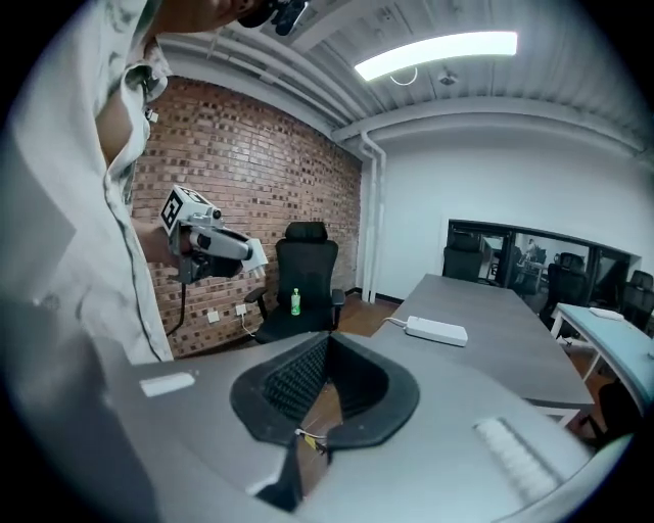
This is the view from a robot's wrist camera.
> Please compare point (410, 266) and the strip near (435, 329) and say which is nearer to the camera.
strip near (435, 329)
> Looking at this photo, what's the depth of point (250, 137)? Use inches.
42.4
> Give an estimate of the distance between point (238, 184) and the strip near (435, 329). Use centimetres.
154.8
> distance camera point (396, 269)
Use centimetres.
219.1
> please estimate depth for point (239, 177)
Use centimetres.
108.9
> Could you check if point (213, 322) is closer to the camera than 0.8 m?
no
